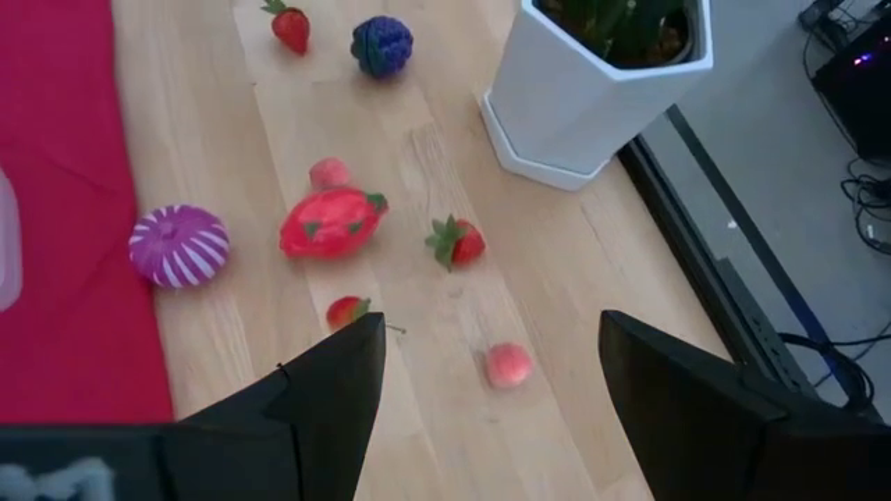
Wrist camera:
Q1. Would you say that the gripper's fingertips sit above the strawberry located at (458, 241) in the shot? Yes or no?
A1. No.

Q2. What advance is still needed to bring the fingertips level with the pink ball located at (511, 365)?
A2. The gripper's remaining advance to be level with the pink ball located at (511, 365) is 162 mm.

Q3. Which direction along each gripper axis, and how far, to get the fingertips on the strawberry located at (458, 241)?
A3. The fingertips will meet the strawberry located at (458, 241) after a gripper-frame move of 3 mm to the left, 51 mm down and 213 mm forward.

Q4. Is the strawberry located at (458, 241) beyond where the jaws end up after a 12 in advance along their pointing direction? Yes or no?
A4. no

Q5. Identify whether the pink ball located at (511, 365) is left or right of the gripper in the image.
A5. The side of the gripper that the pink ball located at (511, 365) is on is the right.

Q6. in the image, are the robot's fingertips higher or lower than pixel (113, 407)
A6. The robot's fingertips are higher in the image.

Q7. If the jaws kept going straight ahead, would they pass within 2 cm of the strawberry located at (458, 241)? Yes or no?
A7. no

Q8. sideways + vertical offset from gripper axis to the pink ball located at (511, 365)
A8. In gripper coordinates, pointing the fingers straight at the pink ball located at (511, 365) calls for a shift of 32 mm to the right and 121 mm down.

